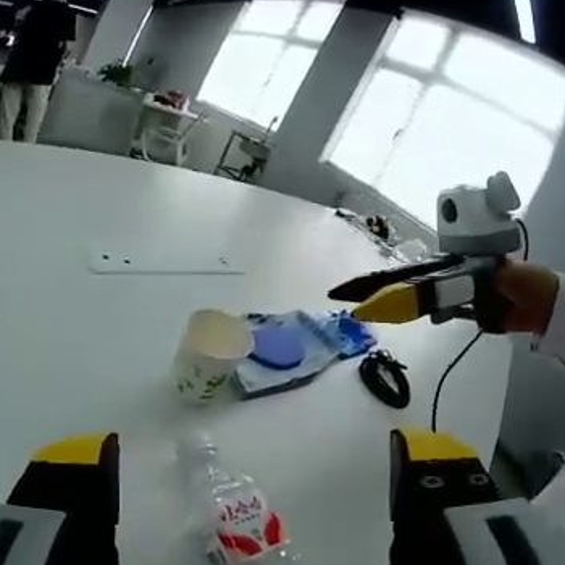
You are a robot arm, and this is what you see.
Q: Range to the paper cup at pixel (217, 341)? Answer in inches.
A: Somewhere near 12.6 in.
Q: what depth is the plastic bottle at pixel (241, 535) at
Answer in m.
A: Somewhere near 0.178 m.
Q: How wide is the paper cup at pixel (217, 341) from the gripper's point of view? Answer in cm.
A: Approximately 5.2 cm.
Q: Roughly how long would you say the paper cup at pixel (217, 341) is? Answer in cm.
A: I'd say 9.6 cm.
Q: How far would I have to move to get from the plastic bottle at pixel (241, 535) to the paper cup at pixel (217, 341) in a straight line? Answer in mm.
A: Straight line: 181 mm.
